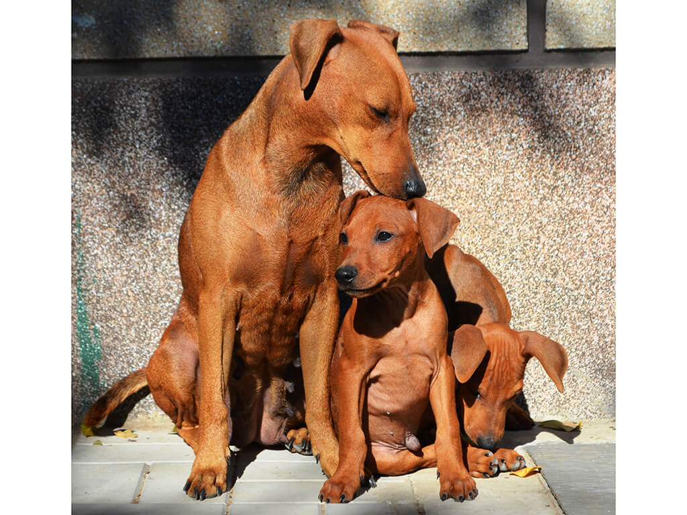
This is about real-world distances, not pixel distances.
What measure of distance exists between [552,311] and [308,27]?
2668mm

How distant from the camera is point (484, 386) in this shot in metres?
4.86

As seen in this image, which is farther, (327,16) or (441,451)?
(327,16)

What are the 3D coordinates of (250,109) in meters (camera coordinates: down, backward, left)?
(-0.80, -4.86, 0.50)

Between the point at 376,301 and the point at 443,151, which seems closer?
the point at 376,301

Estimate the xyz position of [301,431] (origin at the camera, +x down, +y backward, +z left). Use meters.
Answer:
(1.05, -5.40, 0.25)

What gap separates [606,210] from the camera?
19.5ft

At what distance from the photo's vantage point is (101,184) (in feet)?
19.3

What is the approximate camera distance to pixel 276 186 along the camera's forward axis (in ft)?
15.5

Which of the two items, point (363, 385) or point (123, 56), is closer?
point (363, 385)

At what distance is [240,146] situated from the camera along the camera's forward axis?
4793mm

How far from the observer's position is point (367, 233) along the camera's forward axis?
4.50 m

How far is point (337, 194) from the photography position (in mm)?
4898

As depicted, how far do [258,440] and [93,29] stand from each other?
9.24ft

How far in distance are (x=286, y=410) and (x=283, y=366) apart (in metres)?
0.31

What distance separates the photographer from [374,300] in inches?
189

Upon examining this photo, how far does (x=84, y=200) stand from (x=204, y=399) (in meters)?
1.87

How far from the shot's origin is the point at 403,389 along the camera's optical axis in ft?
15.6

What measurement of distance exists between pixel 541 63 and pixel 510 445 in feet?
8.10

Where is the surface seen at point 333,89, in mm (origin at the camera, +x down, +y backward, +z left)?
(-829, -4426, 48)

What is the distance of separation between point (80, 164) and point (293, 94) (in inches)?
77.5
